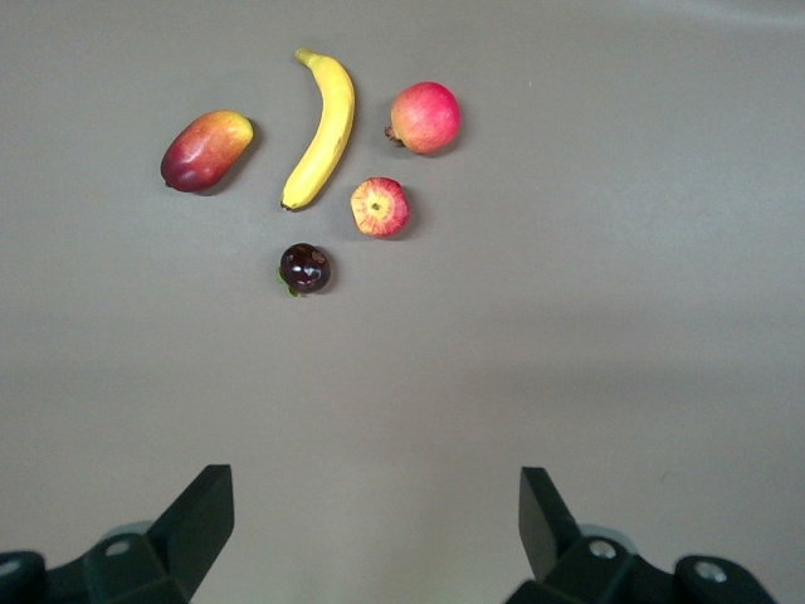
Planning a pinch grasp on the evenly pinkish-red round fruit seen at (425, 112): how wide is it? In centimeters, please. Round it. Answer in JSON.

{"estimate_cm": 8}

How much is the width of the small dark fruit seen at (303, 271)? In centimeters, please. Round it. Answer in JSON.

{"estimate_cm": 6}

Find the distance between the small dark fruit seen at (303, 271) and the camera. In centimeters, please. Round it. Answer in JSON.

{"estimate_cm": 57}

Where along the depth axis is the evenly pinkish-red round fruit seen at (425, 112), counting from the camera? In centimeters, please. Round it. Answer in JSON.

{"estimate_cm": 53}

I want to know how far the red-yellow mango is from the camera. In centimeters, please. Round it. Answer in JSON.

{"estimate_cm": 56}

How long is the red-yellow mango physically? In centimeters, please. Round it. Answer in JSON.

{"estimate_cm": 12}

